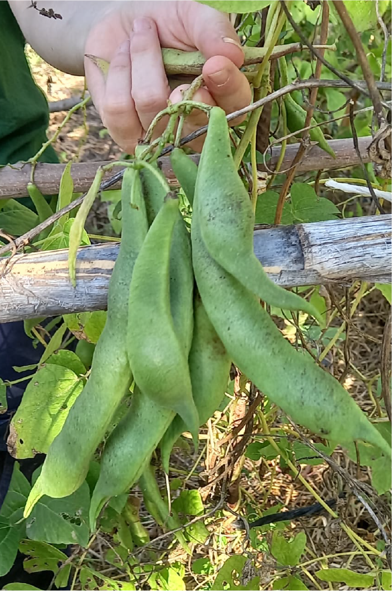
(1) how far away is the curved bean pod at pixel [103, 368] from point [50, 307]
I need it in centimeters.
Solution: 6.5
(2) Work out how far the curved bean pod at pixel [103, 368] is from the camera's viewpoint. I need it in centimeters.
Solution: 35.5
(3) Is the camera more than 100 cm away from point [50, 307]? Answer yes or no.
Solution: no
(4) What is the direct line distance between point [61, 280] and point [222, 315]? I need it in centimeters.
Solution: 10.4
